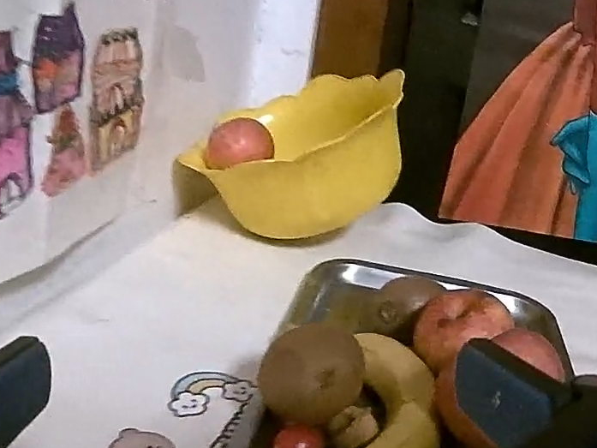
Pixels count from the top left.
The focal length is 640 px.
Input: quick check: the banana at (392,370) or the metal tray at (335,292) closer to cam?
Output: the banana
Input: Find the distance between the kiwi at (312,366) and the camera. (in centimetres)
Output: approximately 29.6cm
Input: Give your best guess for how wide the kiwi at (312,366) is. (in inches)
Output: approximately 2.2in
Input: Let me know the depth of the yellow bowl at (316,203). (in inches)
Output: approximately 21.0in
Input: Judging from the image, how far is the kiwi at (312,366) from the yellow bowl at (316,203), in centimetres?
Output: approximately 24.9cm
